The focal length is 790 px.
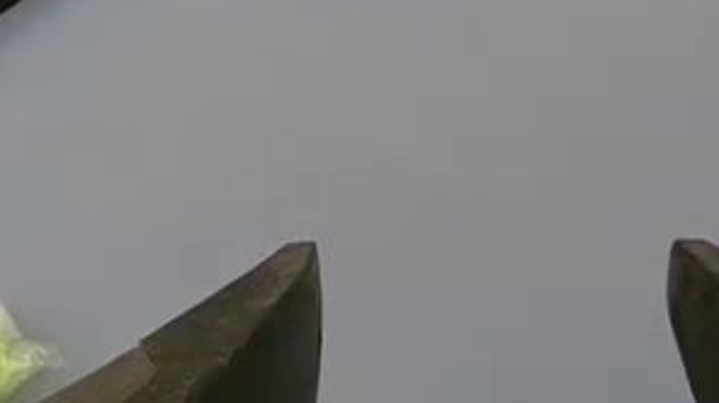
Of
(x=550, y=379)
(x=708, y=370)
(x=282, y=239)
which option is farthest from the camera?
(x=282, y=239)

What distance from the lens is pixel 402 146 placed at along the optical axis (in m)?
0.258

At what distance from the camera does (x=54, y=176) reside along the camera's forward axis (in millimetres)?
274

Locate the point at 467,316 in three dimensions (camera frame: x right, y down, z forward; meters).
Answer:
(0.030, 0.032, 0.218)

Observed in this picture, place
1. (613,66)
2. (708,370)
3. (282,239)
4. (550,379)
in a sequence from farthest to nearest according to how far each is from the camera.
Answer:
(613,66)
(282,239)
(550,379)
(708,370)

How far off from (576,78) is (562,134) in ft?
0.086

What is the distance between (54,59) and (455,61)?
0.512ft

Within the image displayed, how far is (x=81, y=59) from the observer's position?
1.014 ft

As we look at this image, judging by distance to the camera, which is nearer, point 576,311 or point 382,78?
point 576,311

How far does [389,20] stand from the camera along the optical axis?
0.297 metres

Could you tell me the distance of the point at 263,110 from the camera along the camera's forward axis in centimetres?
27.7

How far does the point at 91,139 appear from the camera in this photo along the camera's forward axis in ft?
0.925

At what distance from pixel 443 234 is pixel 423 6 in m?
0.106

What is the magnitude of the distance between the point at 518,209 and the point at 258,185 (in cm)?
8.3

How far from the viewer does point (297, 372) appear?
0.097 meters

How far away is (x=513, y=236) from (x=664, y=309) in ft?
0.153

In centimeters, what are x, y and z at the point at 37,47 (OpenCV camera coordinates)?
(-12.6, -6.1, 31.7)

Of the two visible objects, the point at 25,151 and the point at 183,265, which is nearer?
the point at 183,265

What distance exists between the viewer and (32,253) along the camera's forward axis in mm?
255

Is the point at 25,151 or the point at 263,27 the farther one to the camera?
the point at 263,27

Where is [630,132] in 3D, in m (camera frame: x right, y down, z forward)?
(0.087, -0.022, 0.247)

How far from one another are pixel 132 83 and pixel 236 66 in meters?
0.039

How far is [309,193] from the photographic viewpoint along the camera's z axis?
252 mm
